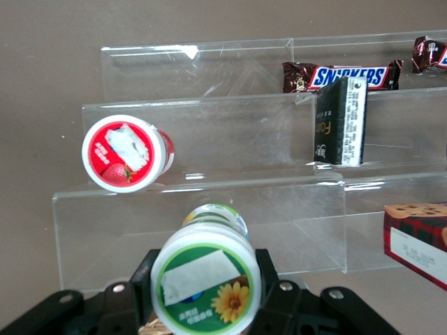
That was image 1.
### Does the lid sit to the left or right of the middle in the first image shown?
left

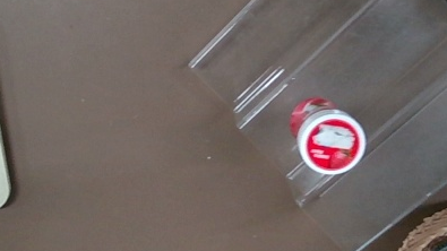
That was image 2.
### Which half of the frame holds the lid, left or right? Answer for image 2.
right

